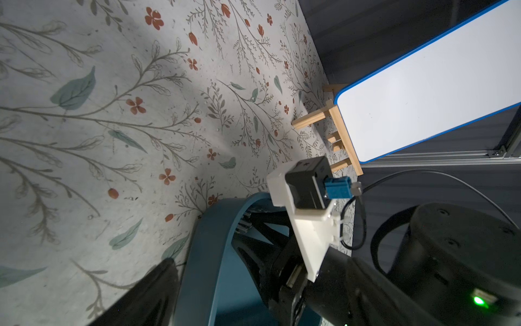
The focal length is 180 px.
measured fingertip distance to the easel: 33.7 cm
